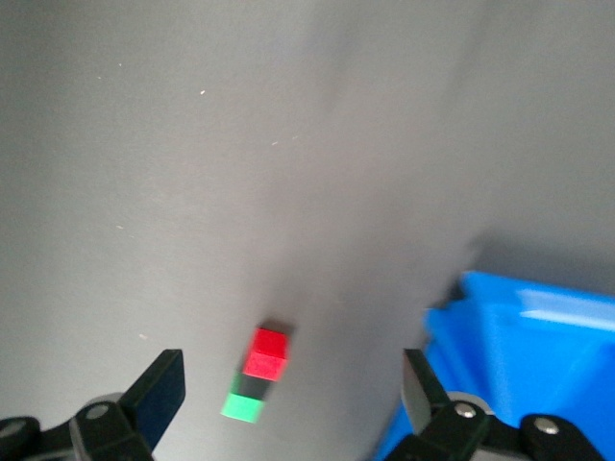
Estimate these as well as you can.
How far away does the point at (426,315) sit from the point where this was shot?
1: 38.3 cm
2: 72.8 cm
1: 38.3 cm
If I drew a straight line from the point at (64,32) to the red cube seen at (266,353), how long would it be?
1: 7.4 cm
2: 12.1 cm
3: 31.8 cm
4: 19.6 cm
3: 31.8 cm
Distance of the red cube seen at (266,353) from camera < 23 cm?
1: Yes
2: No
2: No
